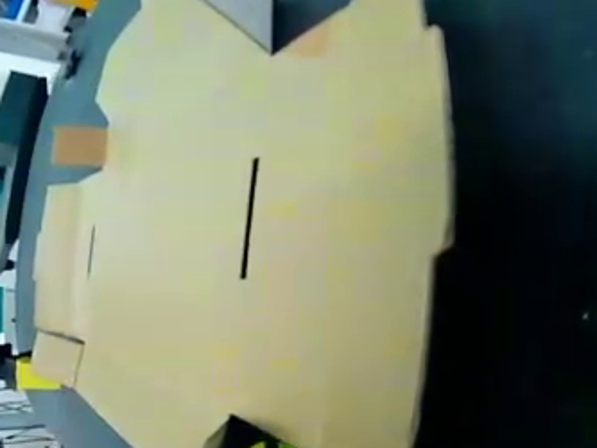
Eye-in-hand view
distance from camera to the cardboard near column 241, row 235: 13.8 cm.
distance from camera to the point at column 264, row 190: 13.3 cm.
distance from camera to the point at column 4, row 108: 104.9 cm.
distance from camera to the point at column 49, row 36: 263.7 cm.
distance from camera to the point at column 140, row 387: 16.8 cm.
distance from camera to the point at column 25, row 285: 48.3 cm.
